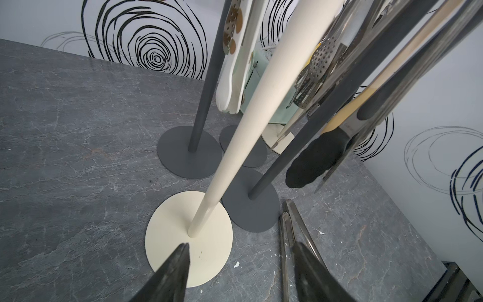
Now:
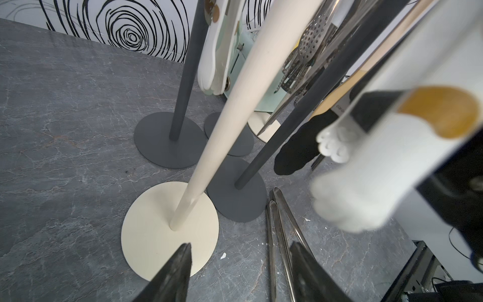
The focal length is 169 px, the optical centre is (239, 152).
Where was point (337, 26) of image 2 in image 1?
[347, 45]
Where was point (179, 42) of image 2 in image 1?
[198, 61]
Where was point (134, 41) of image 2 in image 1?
[159, 62]
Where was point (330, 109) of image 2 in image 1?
[339, 127]
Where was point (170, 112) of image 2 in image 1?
[189, 126]
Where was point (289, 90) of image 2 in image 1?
[301, 105]
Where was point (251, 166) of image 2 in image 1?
[264, 178]
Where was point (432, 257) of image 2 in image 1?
[466, 280]
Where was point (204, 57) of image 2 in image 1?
[222, 82]
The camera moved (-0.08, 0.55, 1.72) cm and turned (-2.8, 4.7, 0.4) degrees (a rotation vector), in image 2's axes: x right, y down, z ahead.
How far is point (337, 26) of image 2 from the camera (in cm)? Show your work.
Match in image 1: (347, 45)
Lens distortion: small, but non-square pixels can throw off triangulation
Estimated depth ≈ 24.1 cm
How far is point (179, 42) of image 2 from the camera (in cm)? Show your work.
Match in image 1: (198, 61)
Lens distortion: small, but non-square pixels can throw off triangulation
Estimated depth ≈ 52.1 cm
